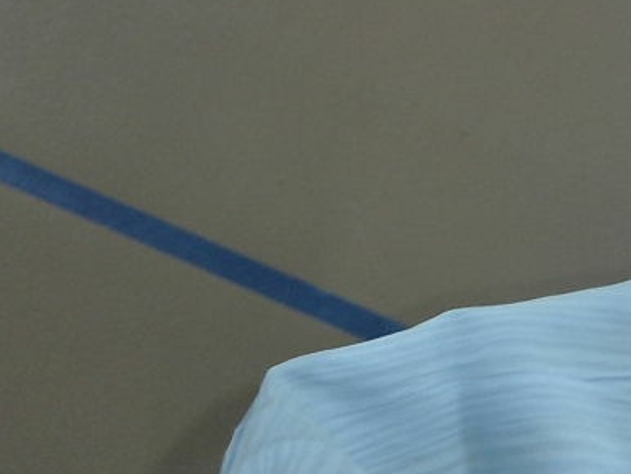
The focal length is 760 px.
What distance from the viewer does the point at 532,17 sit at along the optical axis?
0.269 metres

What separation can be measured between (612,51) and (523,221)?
0.076 meters

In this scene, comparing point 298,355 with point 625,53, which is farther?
point 625,53

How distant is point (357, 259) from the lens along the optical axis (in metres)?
0.241

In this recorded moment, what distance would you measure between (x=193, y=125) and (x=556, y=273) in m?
0.128

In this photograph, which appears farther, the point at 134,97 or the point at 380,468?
the point at 134,97

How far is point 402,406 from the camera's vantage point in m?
0.217

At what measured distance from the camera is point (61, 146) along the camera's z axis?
25.0cm

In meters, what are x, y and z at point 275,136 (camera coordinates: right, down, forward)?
(-0.013, -0.033, 0.253)

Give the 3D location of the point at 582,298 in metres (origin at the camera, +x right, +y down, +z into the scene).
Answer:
(0.082, 0.019, 0.230)

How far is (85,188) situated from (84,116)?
0.026 m

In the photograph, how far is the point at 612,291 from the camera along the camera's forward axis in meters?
0.231

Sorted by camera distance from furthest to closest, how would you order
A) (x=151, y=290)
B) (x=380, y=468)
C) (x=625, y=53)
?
(x=625, y=53) → (x=151, y=290) → (x=380, y=468)

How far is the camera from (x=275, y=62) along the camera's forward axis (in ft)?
0.855

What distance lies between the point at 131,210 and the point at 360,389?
0.298 feet

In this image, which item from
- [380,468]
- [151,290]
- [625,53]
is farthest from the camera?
[625,53]

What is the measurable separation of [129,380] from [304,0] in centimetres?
14.1

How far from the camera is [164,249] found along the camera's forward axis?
239mm

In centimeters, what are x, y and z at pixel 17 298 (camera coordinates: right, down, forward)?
(-8.8, 1.8, 23.5)

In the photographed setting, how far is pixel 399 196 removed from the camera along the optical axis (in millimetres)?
247

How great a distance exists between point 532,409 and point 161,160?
138 millimetres

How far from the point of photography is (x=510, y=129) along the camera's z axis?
25.5cm

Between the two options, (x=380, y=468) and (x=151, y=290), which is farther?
(x=151, y=290)
